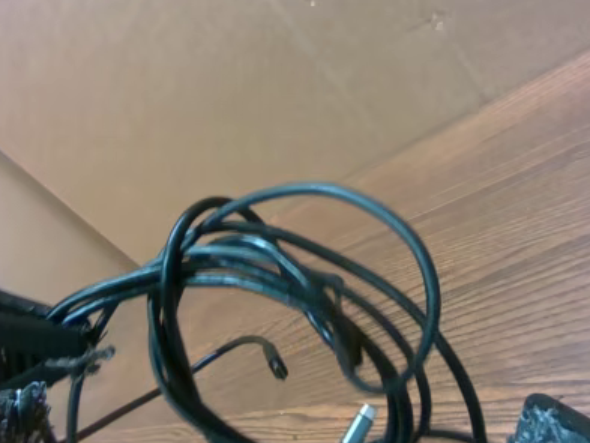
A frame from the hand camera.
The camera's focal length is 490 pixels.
Does the gap between the lens and the surface at column 59, row 198 exceed 2000 mm? Format: JSON
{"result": false}
What's the distance from my viewpoint to the surface at column 353, row 23, in mm? Format: JSON
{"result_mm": 581}
What's the distance from my viewpoint to the surface at column 23, row 209, in mm? Format: JSON
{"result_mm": 994}
Roughly how far is the surface at column 425, row 149 from the surface at column 213, row 352 in the actual scene, in mm? Format: JSON
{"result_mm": 387}
Tell me how far it is between the surface at column 23, row 209 and the surface at column 353, row 23. Use mm. Format: JSON
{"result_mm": 784}
